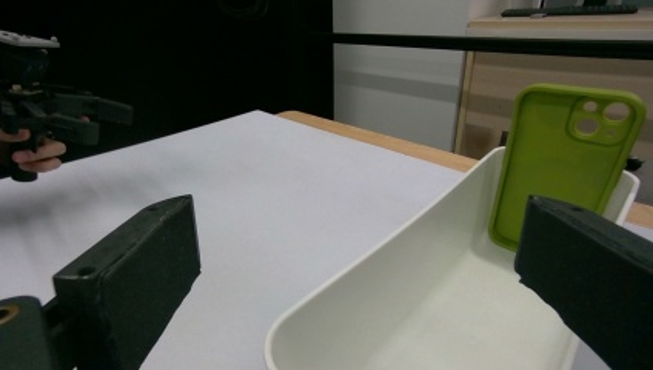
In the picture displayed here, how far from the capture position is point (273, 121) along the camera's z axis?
709 mm

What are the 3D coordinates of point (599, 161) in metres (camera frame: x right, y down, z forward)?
(0.197, -0.017, 0.239)

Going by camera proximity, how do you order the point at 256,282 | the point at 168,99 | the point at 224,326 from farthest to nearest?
the point at 168,99 > the point at 256,282 > the point at 224,326

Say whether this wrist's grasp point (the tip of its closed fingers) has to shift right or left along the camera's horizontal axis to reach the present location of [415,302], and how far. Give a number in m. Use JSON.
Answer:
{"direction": "right", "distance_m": 0.058}

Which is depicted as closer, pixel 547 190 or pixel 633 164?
pixel 547 190

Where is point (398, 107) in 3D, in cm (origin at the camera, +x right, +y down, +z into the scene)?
(36.3, -38.7, 167.9)

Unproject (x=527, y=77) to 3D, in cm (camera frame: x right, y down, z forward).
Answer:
(77.9, -41.1, 128.4)

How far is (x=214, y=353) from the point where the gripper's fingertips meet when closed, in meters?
0.19

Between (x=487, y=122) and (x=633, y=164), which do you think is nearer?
(x=487, y=122)

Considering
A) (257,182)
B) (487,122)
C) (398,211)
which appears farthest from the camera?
(487,122)

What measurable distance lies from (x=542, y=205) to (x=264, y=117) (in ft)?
2.25

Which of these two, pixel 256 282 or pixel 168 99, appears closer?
pixel 256 282

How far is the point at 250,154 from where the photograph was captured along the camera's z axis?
0.55 m

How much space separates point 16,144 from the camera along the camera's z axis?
0.36 meters

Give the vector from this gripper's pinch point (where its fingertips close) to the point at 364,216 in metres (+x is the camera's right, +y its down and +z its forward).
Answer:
(0.034, 0.030, 0.264)

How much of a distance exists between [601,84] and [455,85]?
1.649 feet

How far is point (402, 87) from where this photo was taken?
1617 mm

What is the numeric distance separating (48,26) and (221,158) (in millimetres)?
715

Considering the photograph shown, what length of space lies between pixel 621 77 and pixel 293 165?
1231mm

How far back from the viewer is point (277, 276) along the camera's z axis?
0.985 feet

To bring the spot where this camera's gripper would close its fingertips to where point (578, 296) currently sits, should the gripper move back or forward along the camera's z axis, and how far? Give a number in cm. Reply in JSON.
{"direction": "back", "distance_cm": 3.9}

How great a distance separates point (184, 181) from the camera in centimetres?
47.6

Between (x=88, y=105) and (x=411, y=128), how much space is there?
57.94 inches

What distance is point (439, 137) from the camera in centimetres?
159.9

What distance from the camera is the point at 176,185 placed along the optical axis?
46.4 centimetres

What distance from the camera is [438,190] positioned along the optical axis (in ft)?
1.37

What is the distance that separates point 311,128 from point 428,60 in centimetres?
106.2
